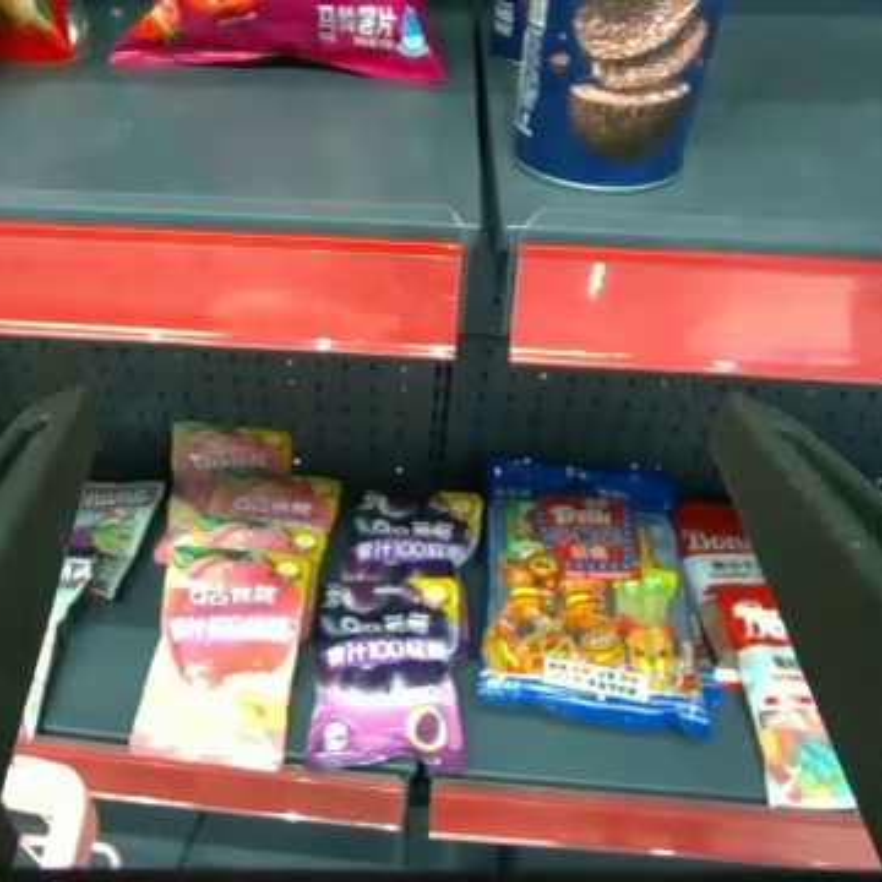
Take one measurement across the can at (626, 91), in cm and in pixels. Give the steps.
Actual size: about 6.2 cm
Endpoints: (521, 78), (696, 100)
Apparent size = sqrt((696 - 521)^2 + (100 - 78)^2) = 176 px
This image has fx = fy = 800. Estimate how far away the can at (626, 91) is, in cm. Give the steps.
Depth = focal length * actual size / apparent size = 800 * 6.2 / 176 = 28.2 cm
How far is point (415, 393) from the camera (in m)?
0.70
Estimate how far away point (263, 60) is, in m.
0.41
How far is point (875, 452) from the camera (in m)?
0.70
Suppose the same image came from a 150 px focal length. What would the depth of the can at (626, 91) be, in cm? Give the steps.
Depth = focal length * actual size / apparent size = 150 * 6.2 / 176 = 5.3 cm
